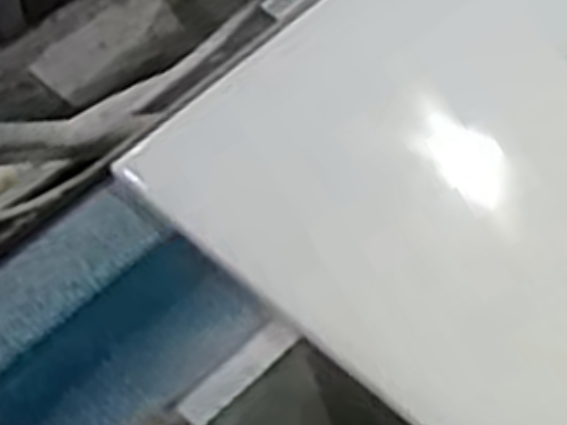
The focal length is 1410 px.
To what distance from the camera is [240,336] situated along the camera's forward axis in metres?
0.713

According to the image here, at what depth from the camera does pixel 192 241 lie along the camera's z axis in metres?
0.734

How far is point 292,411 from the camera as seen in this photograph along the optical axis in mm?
801

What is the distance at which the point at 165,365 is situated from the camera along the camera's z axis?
2.303 feet

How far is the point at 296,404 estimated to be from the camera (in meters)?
0.797

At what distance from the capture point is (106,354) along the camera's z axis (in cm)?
70.1

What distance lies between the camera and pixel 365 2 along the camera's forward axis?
82.6 cm

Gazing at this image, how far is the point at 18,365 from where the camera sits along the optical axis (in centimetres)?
69.2

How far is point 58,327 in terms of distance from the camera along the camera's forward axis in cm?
70.6
